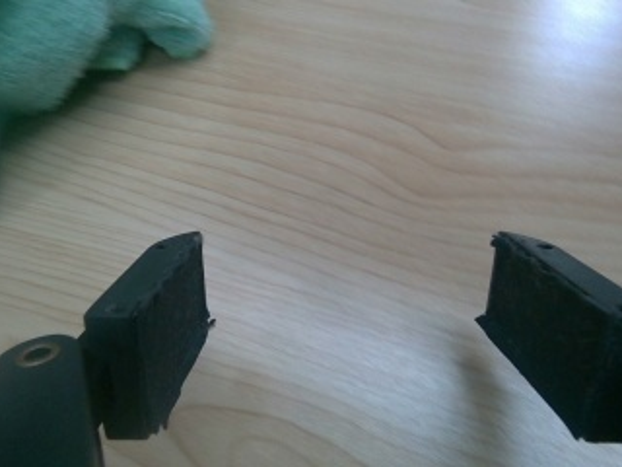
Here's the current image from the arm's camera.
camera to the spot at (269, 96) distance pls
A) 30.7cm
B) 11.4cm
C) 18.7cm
C
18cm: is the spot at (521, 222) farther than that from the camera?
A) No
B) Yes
A
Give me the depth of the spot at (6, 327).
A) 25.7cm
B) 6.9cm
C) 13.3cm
C
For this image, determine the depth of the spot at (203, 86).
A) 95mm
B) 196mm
B
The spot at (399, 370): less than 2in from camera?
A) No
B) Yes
A
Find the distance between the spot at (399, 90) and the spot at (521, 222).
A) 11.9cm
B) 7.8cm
B
